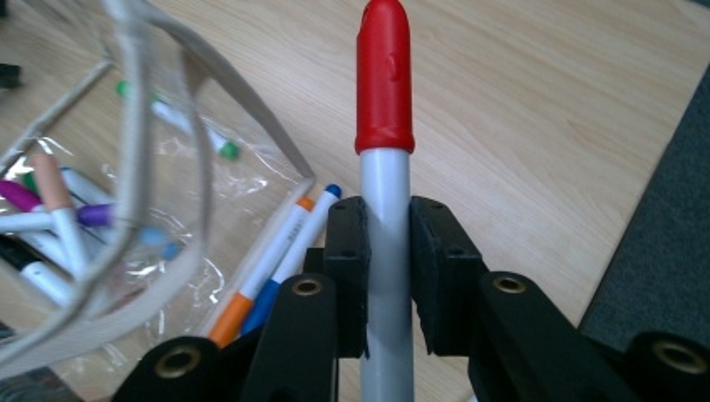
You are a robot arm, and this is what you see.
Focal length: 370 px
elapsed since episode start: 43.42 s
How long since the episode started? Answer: 43.42 s
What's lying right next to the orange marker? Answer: A blue-capped marker lies alongside it.
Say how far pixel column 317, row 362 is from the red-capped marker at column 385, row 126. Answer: It's about 7.7 centimetres.
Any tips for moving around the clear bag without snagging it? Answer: Keep the fingers clear of its raised trim and loose plastic, and come in slowly from above.
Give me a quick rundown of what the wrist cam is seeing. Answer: A black two-finger gripper is holding a white marker with a red cap upright over a light wood-grain table. To the left is a clear plastic bag with pale trim, with several coloured markers in and around it. A dark grey surface shows past the table edge on the right.
